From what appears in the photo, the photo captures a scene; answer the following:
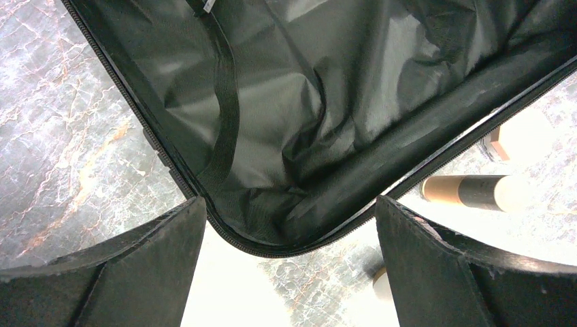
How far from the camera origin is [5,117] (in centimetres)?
30.5

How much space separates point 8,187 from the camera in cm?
30.1

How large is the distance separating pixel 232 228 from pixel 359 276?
0.18m

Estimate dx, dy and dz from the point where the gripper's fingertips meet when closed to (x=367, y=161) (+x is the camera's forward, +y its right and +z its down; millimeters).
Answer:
(105, 66, -21)

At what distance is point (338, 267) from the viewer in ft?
1.07

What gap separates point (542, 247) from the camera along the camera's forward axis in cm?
35.0

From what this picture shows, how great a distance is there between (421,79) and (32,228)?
42.7 cm

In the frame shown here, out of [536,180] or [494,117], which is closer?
[494,117]

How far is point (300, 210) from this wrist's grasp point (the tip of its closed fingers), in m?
0.10

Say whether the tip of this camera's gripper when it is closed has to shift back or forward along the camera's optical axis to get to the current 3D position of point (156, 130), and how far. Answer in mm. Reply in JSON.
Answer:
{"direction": "forward", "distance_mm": 61}

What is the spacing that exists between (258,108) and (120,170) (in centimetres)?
16.3

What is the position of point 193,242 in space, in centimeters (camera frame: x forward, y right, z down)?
(13.1, -4.4, 3.5)

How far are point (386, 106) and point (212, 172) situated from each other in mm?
172

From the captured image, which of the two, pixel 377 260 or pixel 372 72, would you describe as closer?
pixel 372 72

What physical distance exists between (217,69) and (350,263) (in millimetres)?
250

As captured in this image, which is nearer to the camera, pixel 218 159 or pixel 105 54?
pixel 105 54

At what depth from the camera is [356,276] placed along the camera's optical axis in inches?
12.92

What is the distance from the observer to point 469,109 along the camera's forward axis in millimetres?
251

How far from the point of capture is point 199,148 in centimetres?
27.1

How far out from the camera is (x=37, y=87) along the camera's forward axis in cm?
30.9

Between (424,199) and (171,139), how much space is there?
278 mm

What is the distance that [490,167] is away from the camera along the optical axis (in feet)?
1.15

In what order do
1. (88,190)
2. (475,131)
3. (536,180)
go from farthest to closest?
(536,180)
(88,190)
(475,131)

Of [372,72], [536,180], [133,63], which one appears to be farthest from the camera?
[536,180]

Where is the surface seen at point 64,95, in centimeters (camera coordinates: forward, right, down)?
(31.1, -24.4, -7.3)

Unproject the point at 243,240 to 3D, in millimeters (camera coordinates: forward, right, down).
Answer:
(219, -37, 57)

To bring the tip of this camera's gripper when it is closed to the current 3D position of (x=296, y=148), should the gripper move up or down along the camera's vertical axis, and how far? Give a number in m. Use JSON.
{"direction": "up", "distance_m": 0.035}
